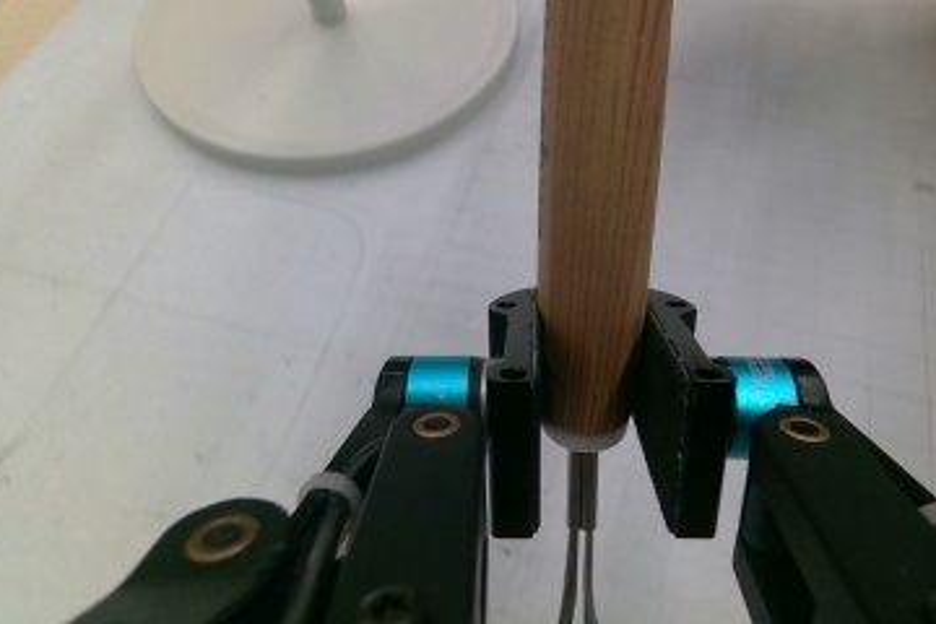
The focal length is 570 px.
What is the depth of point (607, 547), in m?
0.21
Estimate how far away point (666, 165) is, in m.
0.29
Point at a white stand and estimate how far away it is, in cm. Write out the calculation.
Position in the image: (297, 87)
Edges: (144, 84), (495, 84)
Apparent size = 495 − 144 = 351 px
Physical size ≈ 18.1 cm
Depth = focal length × physical size ÷ apparent size = 570 × 18.1 ÷ 351 = 29.4 cm
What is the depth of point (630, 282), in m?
0.09
